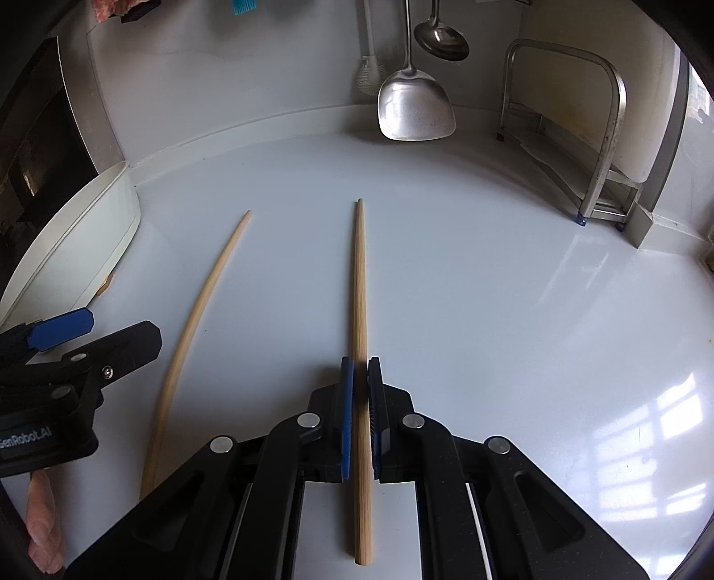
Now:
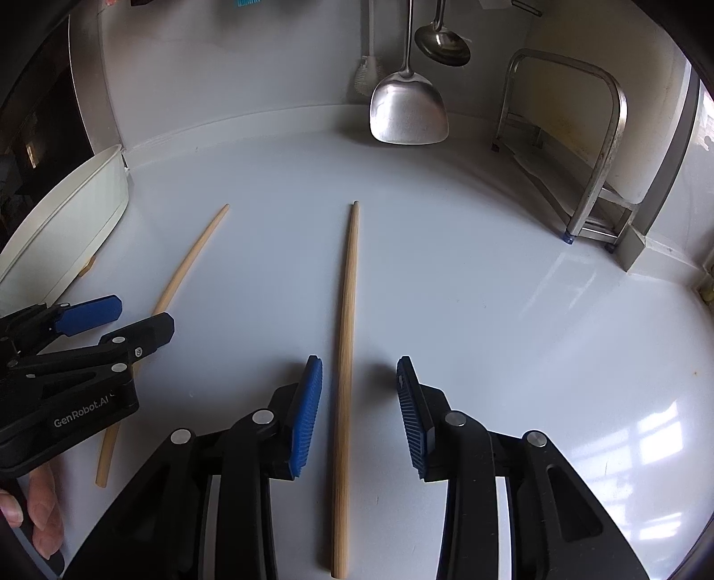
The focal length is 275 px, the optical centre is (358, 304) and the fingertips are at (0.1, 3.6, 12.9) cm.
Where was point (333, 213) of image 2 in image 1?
[340, 213]
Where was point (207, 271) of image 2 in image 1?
[237, 280]
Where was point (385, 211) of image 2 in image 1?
[396, 208]
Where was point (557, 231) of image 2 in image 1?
[570, 215]
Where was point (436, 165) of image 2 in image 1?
[448, 159]
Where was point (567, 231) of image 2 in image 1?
[579, 214]
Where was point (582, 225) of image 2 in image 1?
[593, 206]
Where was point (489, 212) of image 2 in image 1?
[505, 201]
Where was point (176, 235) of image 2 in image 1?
[198, 245]
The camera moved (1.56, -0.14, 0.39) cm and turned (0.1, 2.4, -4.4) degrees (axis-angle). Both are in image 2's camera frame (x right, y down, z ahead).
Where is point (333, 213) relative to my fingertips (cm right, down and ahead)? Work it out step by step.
Match in image 1: (340, 213)
Lens distortion: small
Corrected for the turn = (340, 213) rotated by (-0.1, -2.4, 4.4) degrees = (335, 212)
Parallax in x = 335 - 333 = 2 px, too small to triangulate
Estimated depth ≈ 20.5 cm
Right of the camera ≈ -2.0 cm
Down from the camera ≈ -7.1 cm
Offset = (right, down, depth) - fingertips = (-2.0, -7.1, 20.5) - (0.1, 3.6, 12.9) = (-2.1, -10.7, 7.6) cm
Would closing now pinch that exact spot? no
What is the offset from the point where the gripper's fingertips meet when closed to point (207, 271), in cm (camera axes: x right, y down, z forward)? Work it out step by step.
Match in image 1: (237, 280)
Lens distortion: too large to triangulate
Estimated depth ≈ 16.8 cm
Right of the camera ≈ -10.4 cm
Down from the camera ≈ -2.3 cm
Offset = (right, down, depth) - fingertips = (-10.4, -2.3, 16.8) - (0.1, 3.6, 12.9) = (-10.5, -5.9, 3.9) cm
Would closing now pinch that exact spot? no
